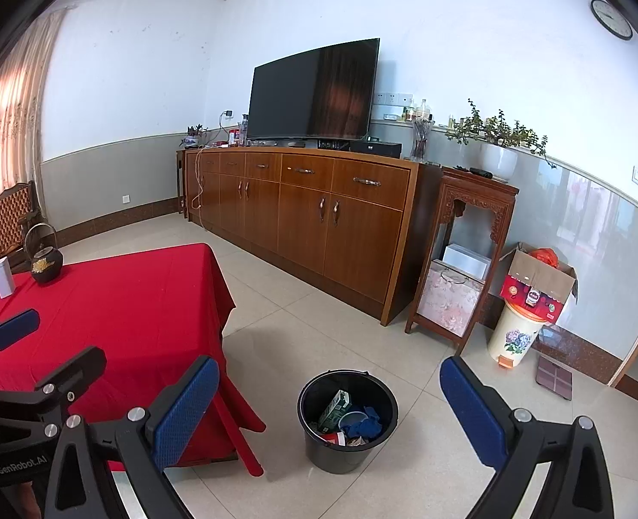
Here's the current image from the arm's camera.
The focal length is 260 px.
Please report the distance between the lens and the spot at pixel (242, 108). ~2.20 m
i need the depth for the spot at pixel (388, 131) ~1.39 m
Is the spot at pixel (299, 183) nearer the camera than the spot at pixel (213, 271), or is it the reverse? The spot at pixel (213, 271)
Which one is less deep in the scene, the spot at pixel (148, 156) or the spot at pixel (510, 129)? The spot at pixel (510, 129)
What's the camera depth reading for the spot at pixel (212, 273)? ~0.79 m
